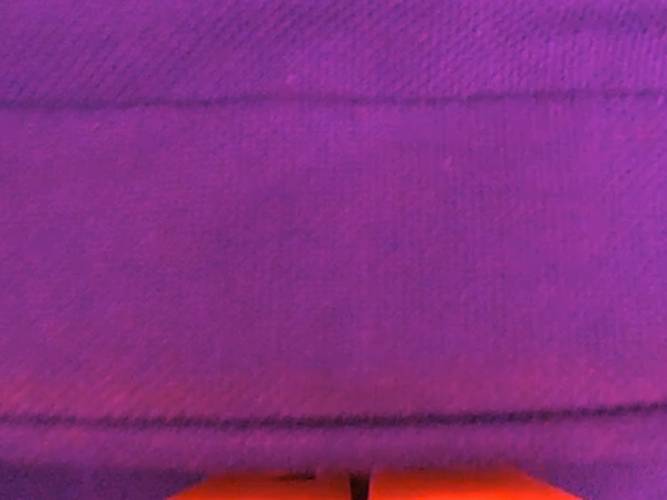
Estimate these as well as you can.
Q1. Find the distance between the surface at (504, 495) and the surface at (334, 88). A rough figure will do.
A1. 5 centimeters

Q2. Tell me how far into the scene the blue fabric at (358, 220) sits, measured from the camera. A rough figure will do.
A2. 8 centimeters

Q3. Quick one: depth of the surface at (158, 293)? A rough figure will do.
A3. 8 centimeters

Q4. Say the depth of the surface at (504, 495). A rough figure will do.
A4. 7 centimeters

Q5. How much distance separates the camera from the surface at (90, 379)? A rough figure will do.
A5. 8 centimeters

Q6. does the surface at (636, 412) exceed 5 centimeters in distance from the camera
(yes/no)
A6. yes

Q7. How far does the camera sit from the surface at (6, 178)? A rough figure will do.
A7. 9 centimeters

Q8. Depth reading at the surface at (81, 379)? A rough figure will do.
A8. 8 centimeters

